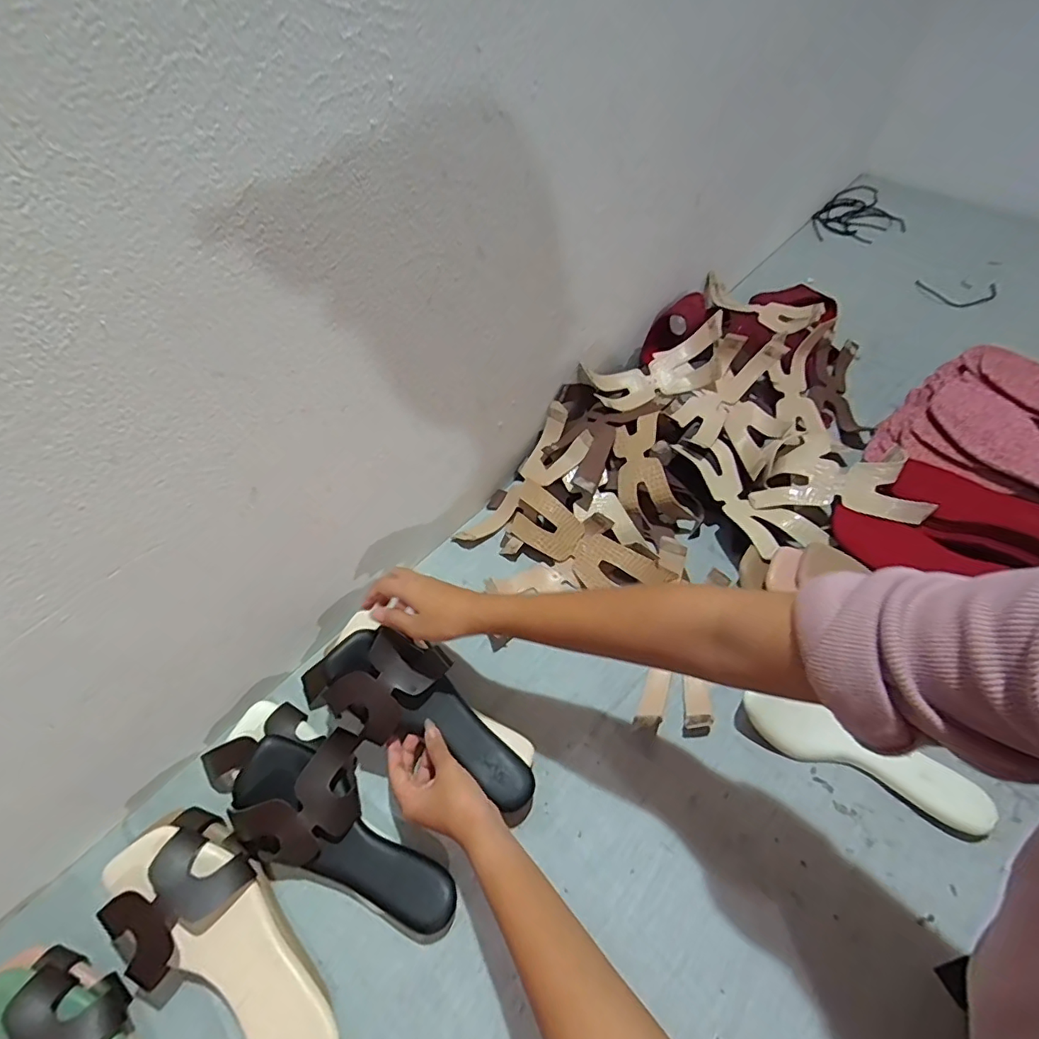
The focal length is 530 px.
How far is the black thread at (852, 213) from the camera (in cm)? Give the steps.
Opposite edges: (810, 221), (905, 221)
True size ≈ 19.1 cm
Size in the image = 905 - 810 = 95 px
Distance = focal length * true size / size in the image = 530 * 19.1 / 95 = 106.6 cm
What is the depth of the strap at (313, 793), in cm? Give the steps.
Opposite edges: (236, 838), (361, 740)
True size ≈ 14.9 cm
Size in the image = sqrt((361 - 236)^2 + (838 - 740)^2) = 159 px
Distance = focal length * true size / size in the image = 530 * 14.9 / 159 = 49.7 cm
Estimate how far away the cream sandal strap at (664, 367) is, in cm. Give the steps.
Opposite edges: (586, 382), (721, 323)
True size ≈ 20.5 cm
Size in the image = sqrt((721 - 586)^2 + (382 - 323)^2) = 147 px
Distance = focal length * true size / size in the image = 530 * 20.5 / 147 = 73.9 cm
